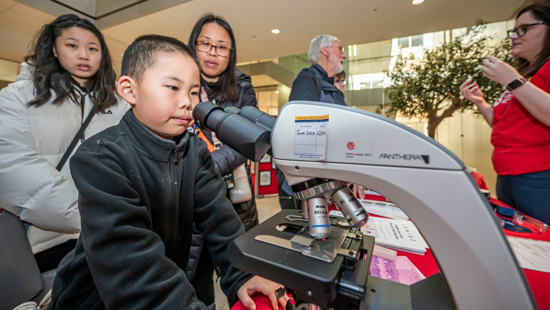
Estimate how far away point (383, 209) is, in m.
1.077
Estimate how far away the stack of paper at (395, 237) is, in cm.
75.9
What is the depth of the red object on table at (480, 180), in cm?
125.8
